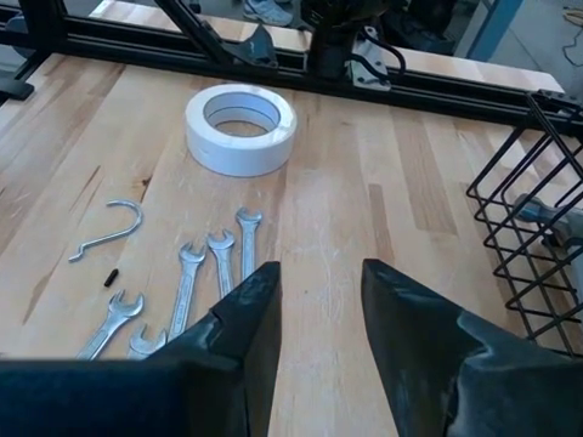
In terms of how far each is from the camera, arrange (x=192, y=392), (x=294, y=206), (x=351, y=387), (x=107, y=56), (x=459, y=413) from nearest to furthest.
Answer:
(x=192, y=392) < (x=459, y=413) < (x=351, y=387) < (x=294, y=206) < (x=107, y=56)

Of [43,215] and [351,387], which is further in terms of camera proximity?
[43,215]

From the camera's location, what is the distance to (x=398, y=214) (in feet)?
1.314

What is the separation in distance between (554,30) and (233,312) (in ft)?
11.914

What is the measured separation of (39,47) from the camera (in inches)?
19.32

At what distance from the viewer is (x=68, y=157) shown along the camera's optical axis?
38.0 cm

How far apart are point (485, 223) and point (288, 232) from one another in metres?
0.210

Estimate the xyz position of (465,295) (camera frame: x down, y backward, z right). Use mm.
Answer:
(67, -347, 152)

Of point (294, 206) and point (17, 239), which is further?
point (294, 206)

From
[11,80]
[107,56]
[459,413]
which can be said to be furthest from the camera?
[107,56]

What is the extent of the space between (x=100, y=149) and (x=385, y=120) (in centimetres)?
34.2

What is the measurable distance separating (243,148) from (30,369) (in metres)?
0.347

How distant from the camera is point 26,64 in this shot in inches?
18.41

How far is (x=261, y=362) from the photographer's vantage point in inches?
3.00

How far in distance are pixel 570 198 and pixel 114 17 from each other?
0.669 meters

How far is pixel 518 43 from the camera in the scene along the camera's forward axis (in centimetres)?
260.3

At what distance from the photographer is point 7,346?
0.842ft

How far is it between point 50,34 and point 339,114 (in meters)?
0.380

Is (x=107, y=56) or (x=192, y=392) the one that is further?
(x=107, y=56)

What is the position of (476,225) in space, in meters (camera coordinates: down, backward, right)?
(0.007, -0.408, 0.190)

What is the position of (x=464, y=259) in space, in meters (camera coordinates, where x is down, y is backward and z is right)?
(0.038, -0.375, 0.163)

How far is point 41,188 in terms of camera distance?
35.0cm

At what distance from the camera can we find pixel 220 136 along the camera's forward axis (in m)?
0.376
